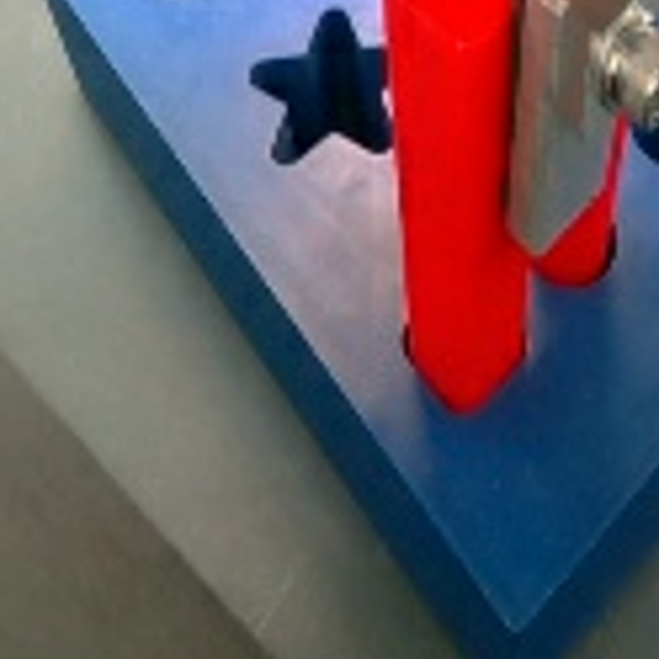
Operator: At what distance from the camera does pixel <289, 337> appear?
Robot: I'd say 20.4 centimeters.
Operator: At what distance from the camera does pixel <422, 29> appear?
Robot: I'd say 11.7 centimeters.
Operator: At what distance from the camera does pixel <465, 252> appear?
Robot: I'd say 14.3 centimeters.
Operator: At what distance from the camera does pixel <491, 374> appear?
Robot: I'd say 17.1 centimeters.
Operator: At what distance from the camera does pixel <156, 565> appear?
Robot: I'd say 21.4 centimeters.
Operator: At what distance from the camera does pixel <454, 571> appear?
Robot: I'd say 17.1 centimeters.
